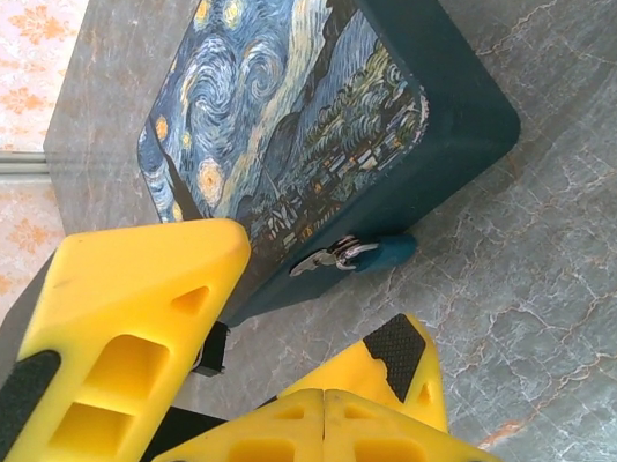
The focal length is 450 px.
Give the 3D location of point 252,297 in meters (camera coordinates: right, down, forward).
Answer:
(-0.026, 0.031, 0.211)

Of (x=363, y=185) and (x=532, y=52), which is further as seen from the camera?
(x=532, y=52)

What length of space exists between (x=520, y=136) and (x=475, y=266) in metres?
0.060

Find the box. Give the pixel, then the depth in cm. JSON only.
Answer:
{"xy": [299, 119], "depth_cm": 17.2}

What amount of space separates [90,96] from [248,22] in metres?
0.432

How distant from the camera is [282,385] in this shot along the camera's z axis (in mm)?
324

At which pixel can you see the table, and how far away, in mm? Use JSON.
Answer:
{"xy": [565, 200], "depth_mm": 174}

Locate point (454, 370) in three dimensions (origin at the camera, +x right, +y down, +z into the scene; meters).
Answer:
(0.072, 0.069, 0.218)

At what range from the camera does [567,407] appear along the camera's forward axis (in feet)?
0.589

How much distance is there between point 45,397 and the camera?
0.069 metres

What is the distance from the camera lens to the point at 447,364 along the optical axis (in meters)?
0.220

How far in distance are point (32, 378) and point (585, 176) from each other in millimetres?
182

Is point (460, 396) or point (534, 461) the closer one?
point (534, 461)

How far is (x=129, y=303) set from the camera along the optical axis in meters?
0.073

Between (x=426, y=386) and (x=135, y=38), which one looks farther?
(x=135, y=38)

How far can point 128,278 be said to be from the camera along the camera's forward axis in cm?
7.6

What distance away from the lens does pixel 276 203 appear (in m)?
0.187

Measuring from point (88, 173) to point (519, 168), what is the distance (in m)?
0.537

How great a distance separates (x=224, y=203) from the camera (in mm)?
216
